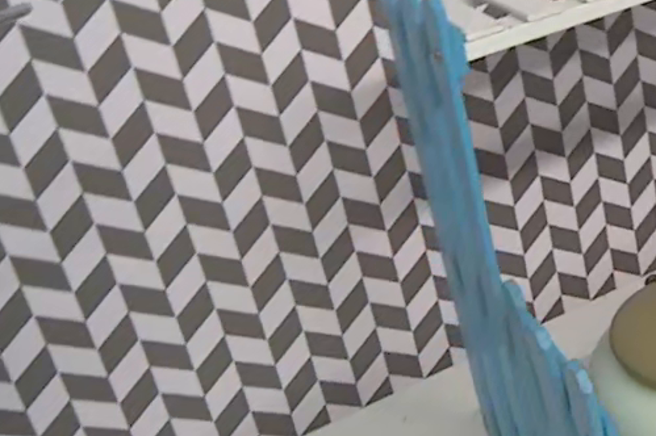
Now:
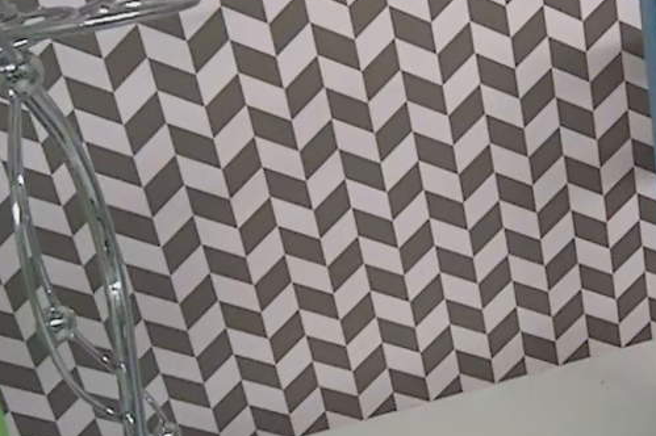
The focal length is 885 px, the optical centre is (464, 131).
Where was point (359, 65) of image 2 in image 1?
[107, 132]
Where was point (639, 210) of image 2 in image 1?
[424, 240]
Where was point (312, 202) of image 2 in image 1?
[71, 284]
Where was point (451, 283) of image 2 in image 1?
[238, 343]
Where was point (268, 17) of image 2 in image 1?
out of view
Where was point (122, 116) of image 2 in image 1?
out of view
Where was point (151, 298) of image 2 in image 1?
out of view
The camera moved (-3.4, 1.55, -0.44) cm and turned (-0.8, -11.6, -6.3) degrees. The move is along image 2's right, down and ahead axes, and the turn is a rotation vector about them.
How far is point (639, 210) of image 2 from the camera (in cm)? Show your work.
Match in image 1: (424, 240)
Lens distortion: small
With the camera's turn undone = (424, 240) rotated by (0.8, 11.6, 6.3) degrees = (593, 233)
Shift in x = 593 - 639 = -46 px
Pixels from centre = 593 - 464 = 129 px
Depth = (focal length × move right - pixels from centre × move ahead) / shift = (885 × (-3.4) - 129 × (-0.44)) / (-46) = (-3009 - (-56.76)) / (-46) = -2952.24 / (-46) = 64.2 cm
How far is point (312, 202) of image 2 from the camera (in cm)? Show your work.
Match in image 1: (71, 284)
Lens distortion: small, but non-square pixels can throw off triangulation
Depth by eye ≈ 59.5 cm
